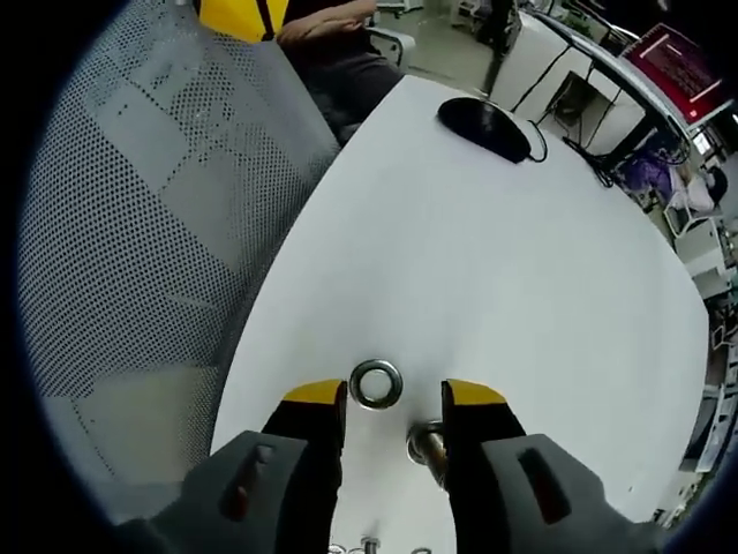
Q: Report the depth value at the white table located at (554, 266). I need it in inches. Roughly is fine. Answer missing if you can't see it.
A: Around 8in
Q: Where in the image can you see a washer? Answer missing if you can't see it.
A: (376, 383)
